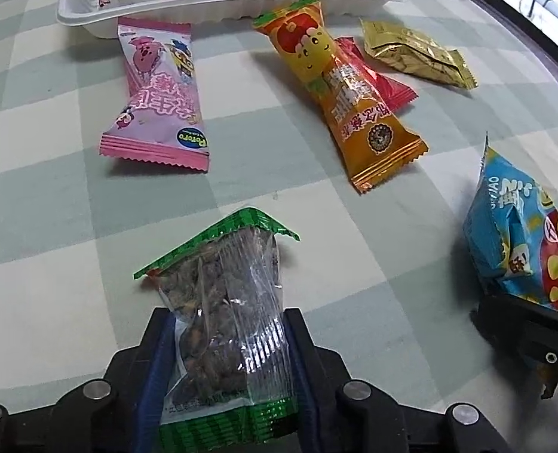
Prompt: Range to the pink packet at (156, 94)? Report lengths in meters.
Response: 0.155 meters

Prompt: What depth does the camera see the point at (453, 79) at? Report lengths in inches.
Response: 8.9 inches

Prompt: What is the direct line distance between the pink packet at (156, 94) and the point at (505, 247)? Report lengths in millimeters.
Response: 160 millimeters

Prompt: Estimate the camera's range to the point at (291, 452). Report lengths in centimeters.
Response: 10.6 centimeters

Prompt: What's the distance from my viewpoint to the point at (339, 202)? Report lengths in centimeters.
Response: 16.2 centimeters

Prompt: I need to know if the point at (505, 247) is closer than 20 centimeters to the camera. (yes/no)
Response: yes

